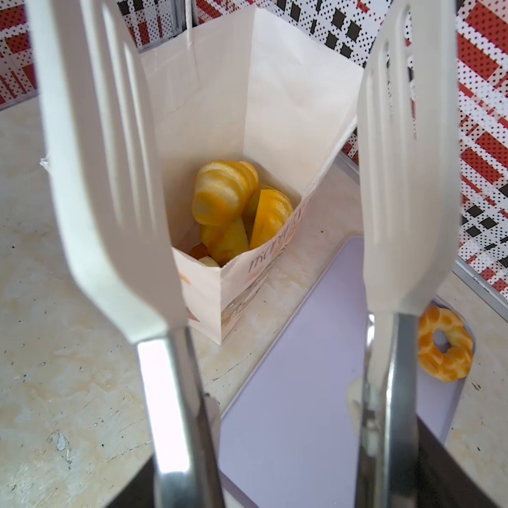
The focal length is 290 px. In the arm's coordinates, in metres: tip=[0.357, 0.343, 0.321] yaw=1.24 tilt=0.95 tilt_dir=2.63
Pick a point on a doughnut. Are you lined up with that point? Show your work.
Doughnut: at (448, 365)
Going straight down, the gripper lands at: (229, 402)
Offset right in the picture: about 0.312 m
Offset up in the picture: about 0.044 m
Picture right, in the arm's axes = (cos(yaw), sin(yaw)) = (cos(1.24), sin(1.24)) = (0.325, 0.946)
Picture up, in the arm's axes = (-sin(yaw), cos(yaw)) = (-0.946, 0.325)
Move = offset right * picture right + offset up * picture up = 0.312 * (0.325, 0.946) + 0.044 * (-0.946, 0.325) = (0.060, 0.309) m
New position = tip + move = (0.357, 0.343) + (0.060, 0.309) = (0.417, 0.652) m
Length of the move = sqrt(0.060^2 + 0.309^2) = 0.315 m
Lined up (within 0.02 m)? 0.315 >= 0.02, so no
